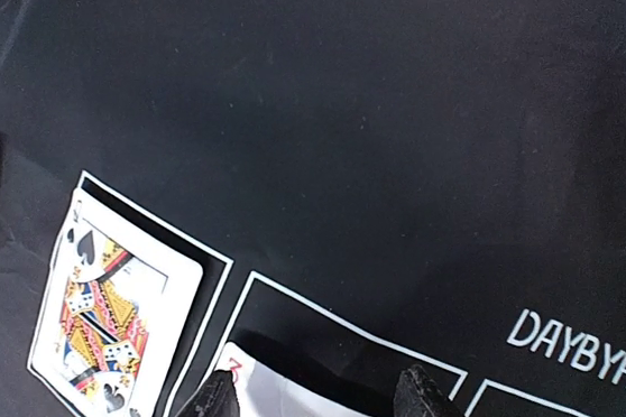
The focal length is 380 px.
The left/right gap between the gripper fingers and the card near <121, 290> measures 7 cm left.
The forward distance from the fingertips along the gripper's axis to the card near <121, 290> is 3 cm.
